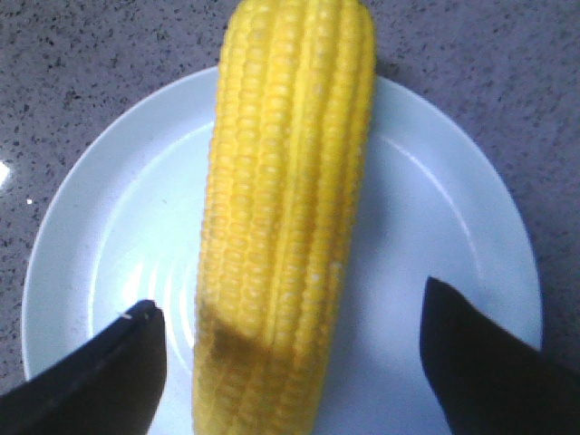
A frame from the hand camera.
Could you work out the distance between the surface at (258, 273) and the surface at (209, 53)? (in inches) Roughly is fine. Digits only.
5
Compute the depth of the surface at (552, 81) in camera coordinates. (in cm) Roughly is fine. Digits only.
18
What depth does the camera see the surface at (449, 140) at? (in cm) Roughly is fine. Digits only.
16
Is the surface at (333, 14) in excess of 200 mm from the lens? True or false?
False
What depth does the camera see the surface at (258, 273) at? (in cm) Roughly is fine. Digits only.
13
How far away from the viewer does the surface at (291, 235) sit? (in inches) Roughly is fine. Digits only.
5
